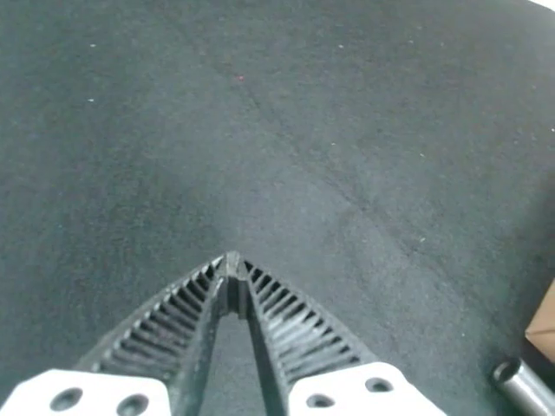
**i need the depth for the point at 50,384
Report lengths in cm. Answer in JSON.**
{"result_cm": 7.3}

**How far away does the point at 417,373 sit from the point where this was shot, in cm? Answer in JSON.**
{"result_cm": 20.5}

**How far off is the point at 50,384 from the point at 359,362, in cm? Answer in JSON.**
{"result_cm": 6.2}

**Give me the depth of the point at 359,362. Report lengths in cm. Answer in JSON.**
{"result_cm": 8.6}

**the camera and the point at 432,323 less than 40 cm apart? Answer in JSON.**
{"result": true}

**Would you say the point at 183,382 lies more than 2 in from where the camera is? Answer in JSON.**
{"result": true}

